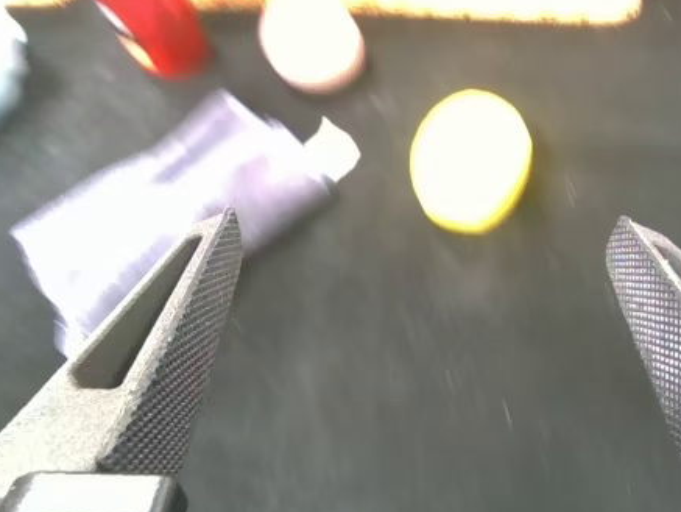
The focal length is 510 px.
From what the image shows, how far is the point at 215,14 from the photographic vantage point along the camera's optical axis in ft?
1.373

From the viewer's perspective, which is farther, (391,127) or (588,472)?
(391,127)

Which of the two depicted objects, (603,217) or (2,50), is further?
(2,50)

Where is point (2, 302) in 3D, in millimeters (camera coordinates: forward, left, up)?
(341, 215, -29)

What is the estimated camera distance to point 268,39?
35.4 cm

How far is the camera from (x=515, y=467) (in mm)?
251

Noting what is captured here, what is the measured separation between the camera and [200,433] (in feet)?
0.934

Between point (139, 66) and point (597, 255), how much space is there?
36.2cm

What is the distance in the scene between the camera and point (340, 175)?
0.336 meters

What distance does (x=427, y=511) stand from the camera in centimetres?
25.1

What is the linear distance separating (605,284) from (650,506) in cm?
11.6

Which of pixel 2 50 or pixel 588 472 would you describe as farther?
pixel 2 50

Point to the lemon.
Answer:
(471, 163)

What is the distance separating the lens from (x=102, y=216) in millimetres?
338

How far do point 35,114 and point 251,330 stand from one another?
0.256 m

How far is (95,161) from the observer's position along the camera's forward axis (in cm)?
37.6

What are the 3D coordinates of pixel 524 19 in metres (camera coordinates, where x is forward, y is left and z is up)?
(0.367, -0.138, 0.177)

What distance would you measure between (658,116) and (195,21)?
33.2 cm
